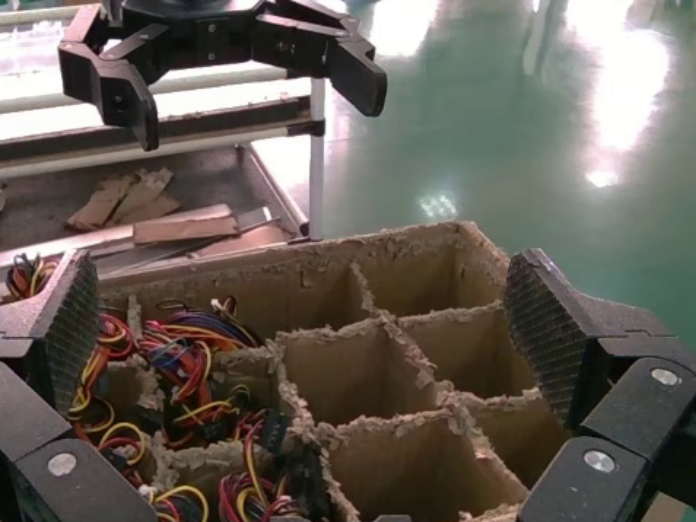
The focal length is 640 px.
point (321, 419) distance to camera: 497 mm.
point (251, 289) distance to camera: 513 mm.
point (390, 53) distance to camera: 4019 mm.
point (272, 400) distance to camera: 446 mm.
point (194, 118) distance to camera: 1090 mm.
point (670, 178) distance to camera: 2779 mm.
